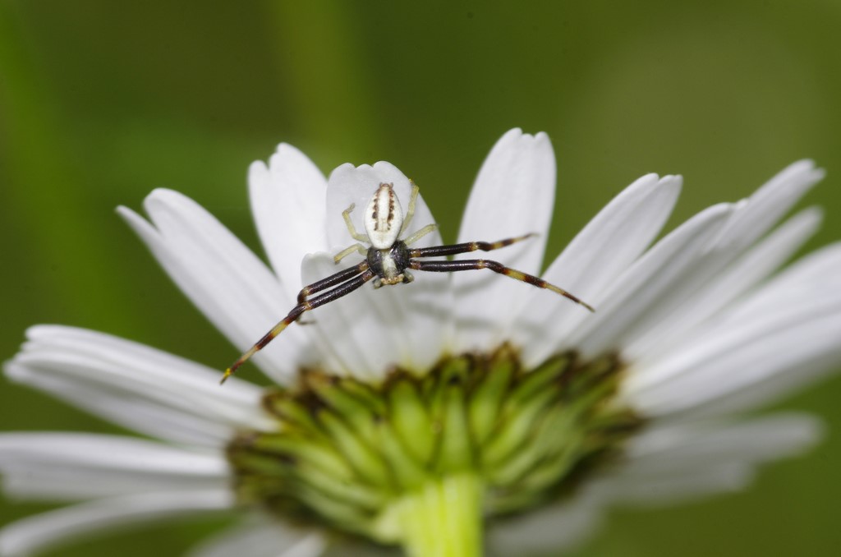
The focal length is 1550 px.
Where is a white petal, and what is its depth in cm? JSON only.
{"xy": [135, 376], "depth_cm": 6.1}
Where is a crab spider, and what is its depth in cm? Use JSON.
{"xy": [391, 261], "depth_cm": 6.4}
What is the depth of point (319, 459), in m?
0.066
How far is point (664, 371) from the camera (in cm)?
6.6
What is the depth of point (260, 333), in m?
0.063
